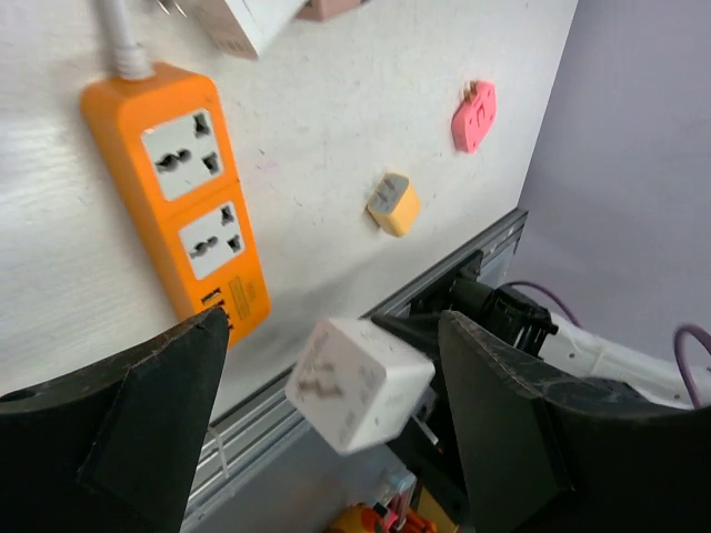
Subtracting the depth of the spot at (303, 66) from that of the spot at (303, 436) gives 0.21 m.
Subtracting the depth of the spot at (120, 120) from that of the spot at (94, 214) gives 0.04 m.
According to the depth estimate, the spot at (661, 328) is 0.75 m from the camera.
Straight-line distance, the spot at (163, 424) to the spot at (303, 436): 0.40 m.
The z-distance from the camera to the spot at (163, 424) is 0.10 m.
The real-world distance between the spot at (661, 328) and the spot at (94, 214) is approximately 0.87 m.
